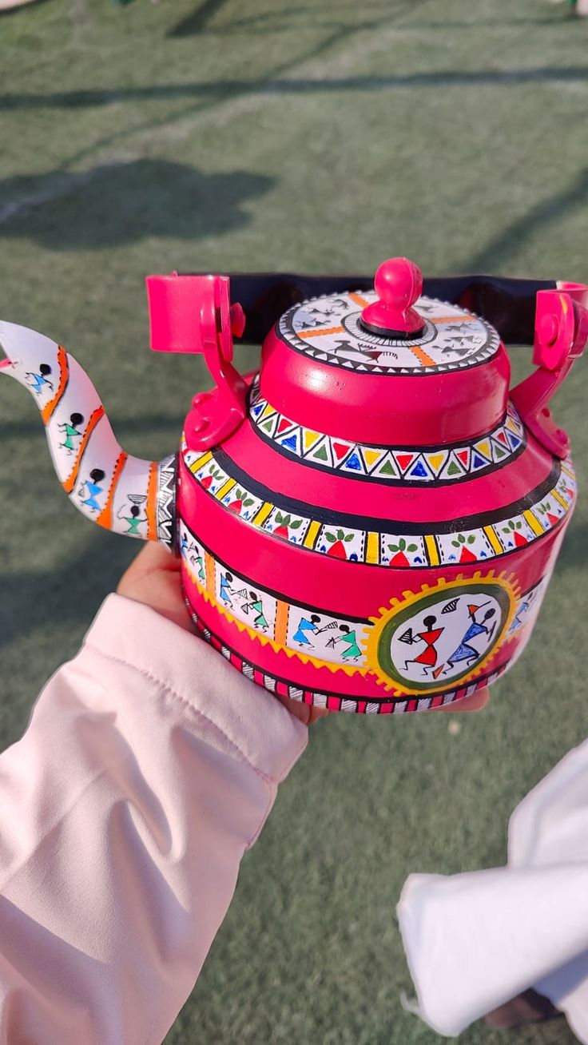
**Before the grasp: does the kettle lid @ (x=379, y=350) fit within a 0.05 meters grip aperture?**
No

